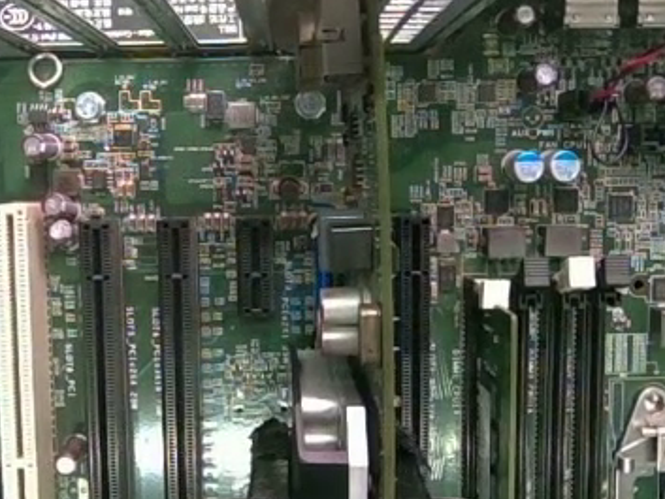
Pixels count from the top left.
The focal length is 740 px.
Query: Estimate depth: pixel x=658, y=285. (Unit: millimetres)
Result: 205 millimeters
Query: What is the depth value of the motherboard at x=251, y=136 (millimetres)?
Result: 195 millimeters
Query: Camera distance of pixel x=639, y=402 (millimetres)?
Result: 208 millimeters
